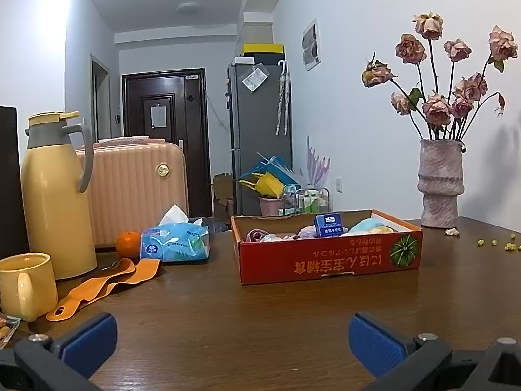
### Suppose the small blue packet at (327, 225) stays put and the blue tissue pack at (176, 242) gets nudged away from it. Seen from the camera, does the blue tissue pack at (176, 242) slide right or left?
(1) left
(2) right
1

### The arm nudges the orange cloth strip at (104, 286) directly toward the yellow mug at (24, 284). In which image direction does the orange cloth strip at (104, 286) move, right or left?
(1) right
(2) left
2

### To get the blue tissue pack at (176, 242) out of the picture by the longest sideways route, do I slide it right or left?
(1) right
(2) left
1

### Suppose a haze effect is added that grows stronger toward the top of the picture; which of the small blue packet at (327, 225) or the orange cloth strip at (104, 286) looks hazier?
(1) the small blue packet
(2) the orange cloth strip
1

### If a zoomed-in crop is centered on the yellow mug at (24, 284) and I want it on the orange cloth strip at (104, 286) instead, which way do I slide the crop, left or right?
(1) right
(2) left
1

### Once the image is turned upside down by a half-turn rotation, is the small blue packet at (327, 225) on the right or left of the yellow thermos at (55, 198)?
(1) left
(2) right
1

